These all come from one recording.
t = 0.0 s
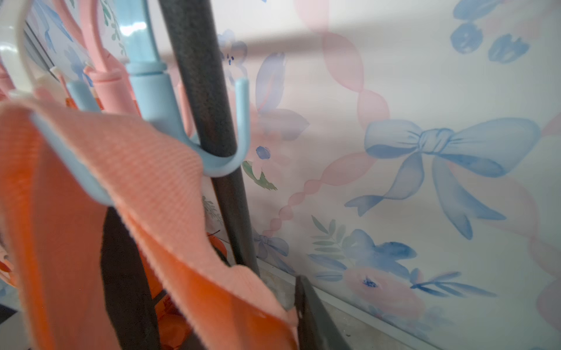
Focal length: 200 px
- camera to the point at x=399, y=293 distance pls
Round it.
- About 0.38 metres.
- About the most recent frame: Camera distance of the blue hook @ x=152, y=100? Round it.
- I'd estimate 0.07 metres.
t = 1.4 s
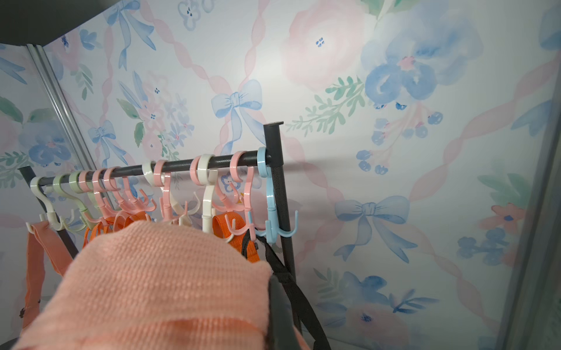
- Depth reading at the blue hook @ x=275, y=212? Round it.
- Around 0.26 metres.
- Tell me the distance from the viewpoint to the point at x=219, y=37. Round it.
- Looks like 0.44 metres.
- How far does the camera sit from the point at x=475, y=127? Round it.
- Around 0.32 metres.
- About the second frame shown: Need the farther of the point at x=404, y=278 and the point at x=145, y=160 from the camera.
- The point at x=145, y=160 is more distant.
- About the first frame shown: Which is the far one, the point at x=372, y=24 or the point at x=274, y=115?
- The point at x=274, y=115 is further away.
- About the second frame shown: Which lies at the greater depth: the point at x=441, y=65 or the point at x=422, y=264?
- The point at x=422, y=264 is the farther one.
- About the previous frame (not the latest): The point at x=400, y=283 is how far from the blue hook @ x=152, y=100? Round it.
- I'd say 0.46 metres.
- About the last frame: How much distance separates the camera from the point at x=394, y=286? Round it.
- Approximately 0.46 metres.
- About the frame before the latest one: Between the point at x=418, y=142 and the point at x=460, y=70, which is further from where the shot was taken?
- The more distant is the point at x=418, y=142.
